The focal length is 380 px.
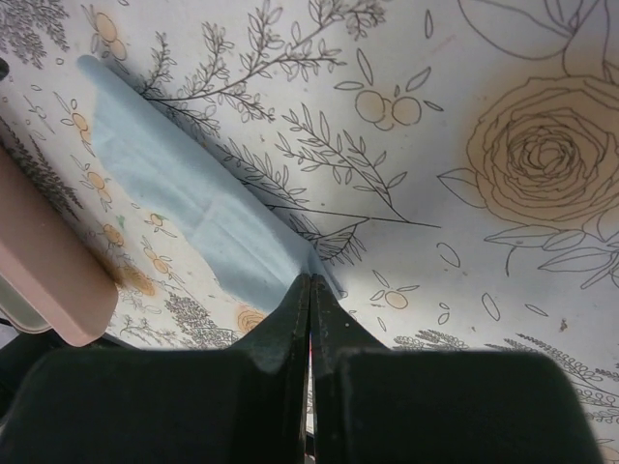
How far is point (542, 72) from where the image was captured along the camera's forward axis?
0.084 metres

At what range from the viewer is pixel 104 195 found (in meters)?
0.214

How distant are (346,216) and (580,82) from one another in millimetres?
77

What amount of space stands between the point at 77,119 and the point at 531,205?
19.7 cm

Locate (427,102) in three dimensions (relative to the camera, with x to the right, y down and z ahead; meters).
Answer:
(0.030, -0.035, 0.100)

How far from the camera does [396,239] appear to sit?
13.2cm

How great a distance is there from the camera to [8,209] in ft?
0.698

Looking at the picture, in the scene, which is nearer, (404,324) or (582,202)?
(582,202)

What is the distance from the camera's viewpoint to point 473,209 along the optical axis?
11.2cm

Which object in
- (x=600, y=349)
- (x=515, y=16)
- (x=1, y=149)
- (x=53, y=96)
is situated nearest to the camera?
(x=515, y=16)

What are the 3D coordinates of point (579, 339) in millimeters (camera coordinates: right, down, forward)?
(86, 33, 120)

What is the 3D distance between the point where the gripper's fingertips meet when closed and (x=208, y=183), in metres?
0.058

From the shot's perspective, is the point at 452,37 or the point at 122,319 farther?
the point at 122,319

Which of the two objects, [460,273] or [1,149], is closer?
[460,273]

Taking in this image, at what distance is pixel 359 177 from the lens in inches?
4.89

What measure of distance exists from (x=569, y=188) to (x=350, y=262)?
0.078 metres

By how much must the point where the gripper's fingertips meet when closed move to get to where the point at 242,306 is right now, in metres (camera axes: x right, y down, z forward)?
(-0.038, 0.021, 0.064)

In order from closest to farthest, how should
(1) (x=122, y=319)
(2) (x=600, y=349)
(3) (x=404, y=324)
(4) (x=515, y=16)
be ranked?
(4) (x=515, y=16) < (2) (x=600, y=349) < (3) (x=404, y=324) < (1) (x=122, y=319)

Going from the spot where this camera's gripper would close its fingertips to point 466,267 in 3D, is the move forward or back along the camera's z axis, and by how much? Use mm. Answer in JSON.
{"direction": "back", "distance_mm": 24}

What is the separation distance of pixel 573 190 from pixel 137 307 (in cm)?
29.4

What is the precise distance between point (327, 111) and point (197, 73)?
50 mm

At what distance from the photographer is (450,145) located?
104mm

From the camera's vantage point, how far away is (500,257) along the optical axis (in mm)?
117

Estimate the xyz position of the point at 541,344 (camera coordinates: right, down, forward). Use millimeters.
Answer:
(78, 37, 129)

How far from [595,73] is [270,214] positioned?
10.8cm

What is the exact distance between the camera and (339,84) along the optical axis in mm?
108

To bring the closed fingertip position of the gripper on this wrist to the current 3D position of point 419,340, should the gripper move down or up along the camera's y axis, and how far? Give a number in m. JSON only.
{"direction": "down", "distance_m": 0.025}
